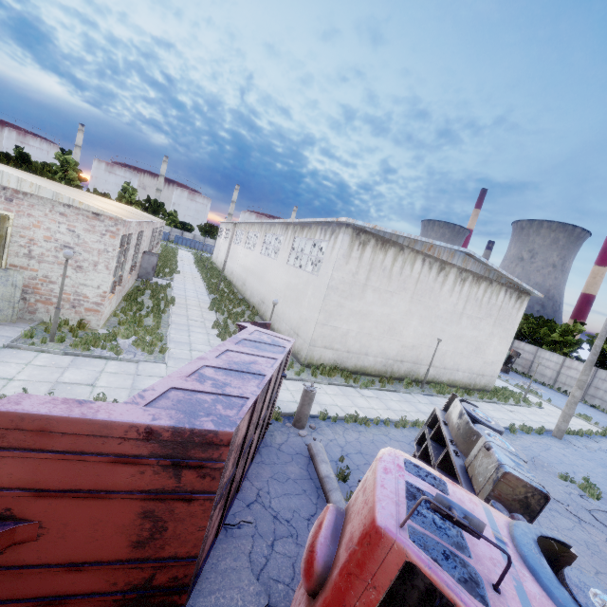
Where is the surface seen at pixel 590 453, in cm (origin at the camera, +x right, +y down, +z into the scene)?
(1575, 825, 1666)

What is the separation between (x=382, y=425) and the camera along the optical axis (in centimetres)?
1260

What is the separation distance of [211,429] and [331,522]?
6.79 feet

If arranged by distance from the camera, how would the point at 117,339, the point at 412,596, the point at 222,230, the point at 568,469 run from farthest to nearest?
the point at 222,230 → the point at 568,469 → the point at 117,339 → the point at 412,596

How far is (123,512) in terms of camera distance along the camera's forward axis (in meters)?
3.85

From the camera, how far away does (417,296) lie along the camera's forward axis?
18328 millimetres

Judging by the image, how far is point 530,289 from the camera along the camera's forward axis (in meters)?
21.2

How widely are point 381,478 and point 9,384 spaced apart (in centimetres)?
1012

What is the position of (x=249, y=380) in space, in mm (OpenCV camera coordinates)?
(-1008, 1454, 5707)

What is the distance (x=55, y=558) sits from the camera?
147 inches

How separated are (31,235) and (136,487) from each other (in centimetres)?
1275

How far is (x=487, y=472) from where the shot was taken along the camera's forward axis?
19.1 ft

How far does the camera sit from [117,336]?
13.0 meters

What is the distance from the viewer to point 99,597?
3977mm

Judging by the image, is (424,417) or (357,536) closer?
(357,536)

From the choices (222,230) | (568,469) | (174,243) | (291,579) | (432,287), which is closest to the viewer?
(291,579)

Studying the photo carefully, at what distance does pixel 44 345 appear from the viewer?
10844 millimetres

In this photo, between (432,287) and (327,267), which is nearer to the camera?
(327,267)

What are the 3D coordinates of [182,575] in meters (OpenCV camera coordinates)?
(-1.71, 3.85, 4.30)

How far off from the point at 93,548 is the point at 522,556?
204 inches

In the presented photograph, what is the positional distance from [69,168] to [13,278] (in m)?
54.2

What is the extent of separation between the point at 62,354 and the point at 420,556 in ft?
40.1

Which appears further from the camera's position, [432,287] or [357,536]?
[432,287]
